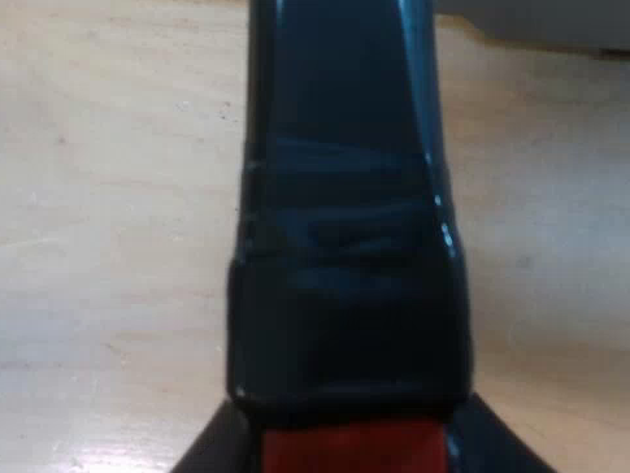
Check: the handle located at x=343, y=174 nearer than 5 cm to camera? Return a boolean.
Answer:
false
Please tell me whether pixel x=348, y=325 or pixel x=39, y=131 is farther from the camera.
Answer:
pixel x=39, y=131
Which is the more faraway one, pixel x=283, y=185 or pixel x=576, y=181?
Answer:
pixel x=576, y=181
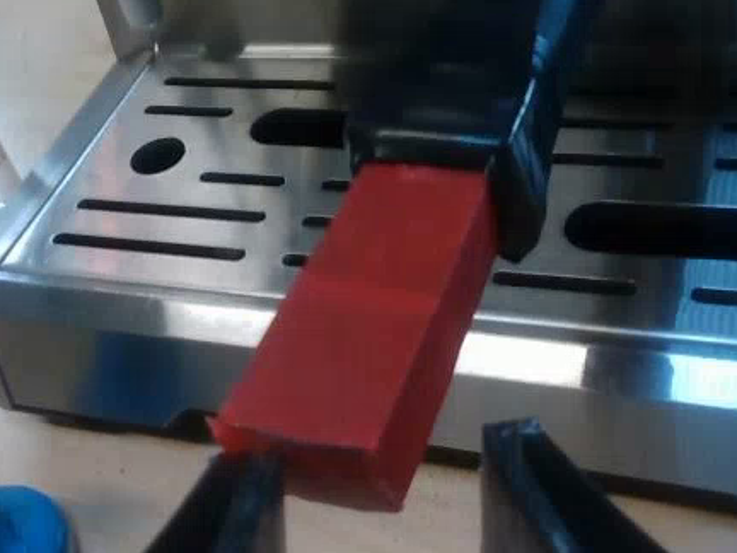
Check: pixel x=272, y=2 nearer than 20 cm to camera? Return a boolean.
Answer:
false
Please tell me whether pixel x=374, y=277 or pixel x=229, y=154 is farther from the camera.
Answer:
pixel x=229, y=154
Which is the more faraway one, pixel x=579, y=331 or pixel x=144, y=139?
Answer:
pixel x=144, y=139
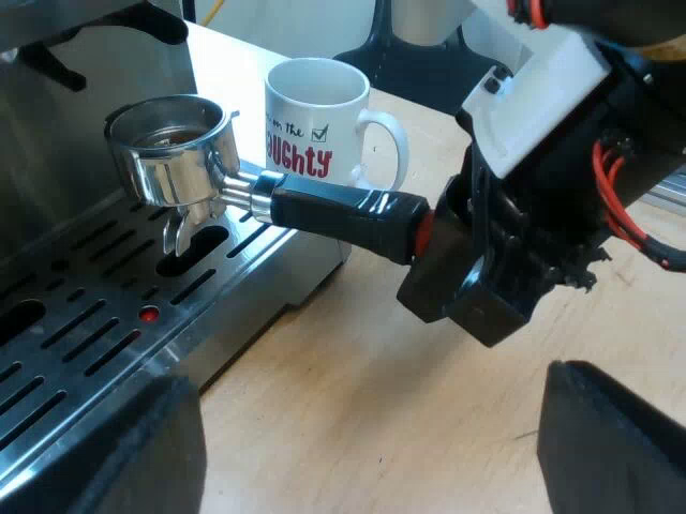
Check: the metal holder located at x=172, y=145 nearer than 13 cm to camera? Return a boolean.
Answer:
false
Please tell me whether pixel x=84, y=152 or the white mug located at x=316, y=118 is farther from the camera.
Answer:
white mug located at x=316, y=118
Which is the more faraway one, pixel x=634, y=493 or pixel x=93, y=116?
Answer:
pixel x=93, y=116
